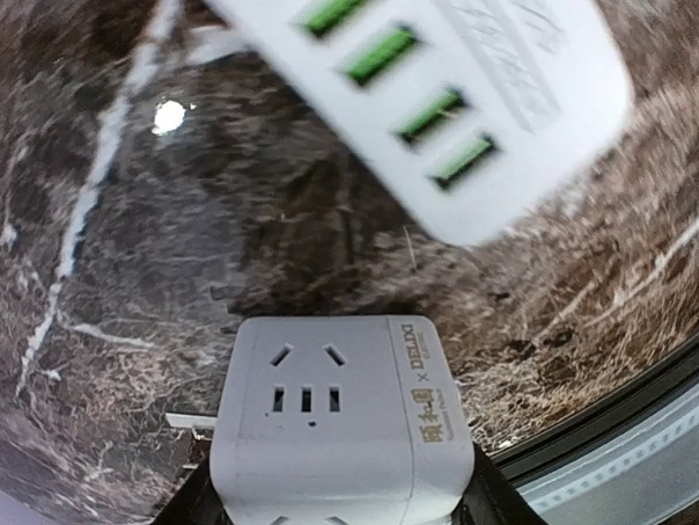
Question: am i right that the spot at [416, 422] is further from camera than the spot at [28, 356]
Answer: No

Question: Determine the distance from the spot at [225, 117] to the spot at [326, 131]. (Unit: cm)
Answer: 2.4cm

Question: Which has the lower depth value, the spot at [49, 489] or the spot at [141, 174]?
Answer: The spot at [141, 174]

